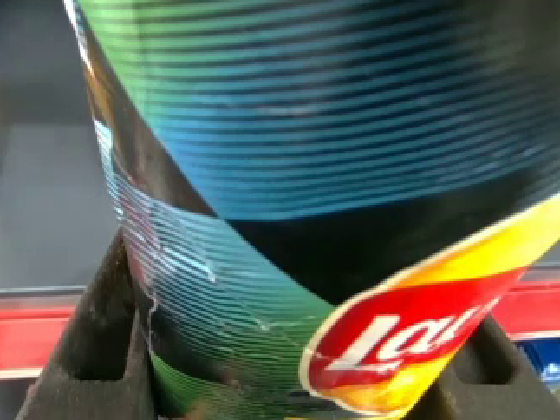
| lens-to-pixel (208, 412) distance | 3.1 inches |
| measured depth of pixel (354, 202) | 1.9 inches |
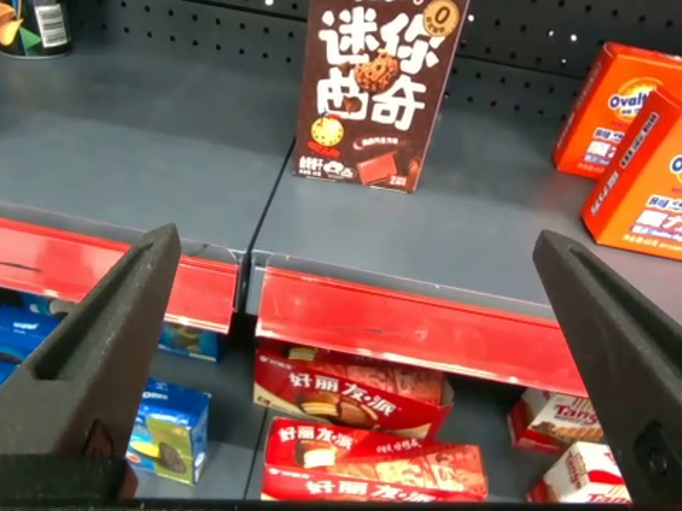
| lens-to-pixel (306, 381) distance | 22.3 inches |
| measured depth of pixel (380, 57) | 10.5 inches |
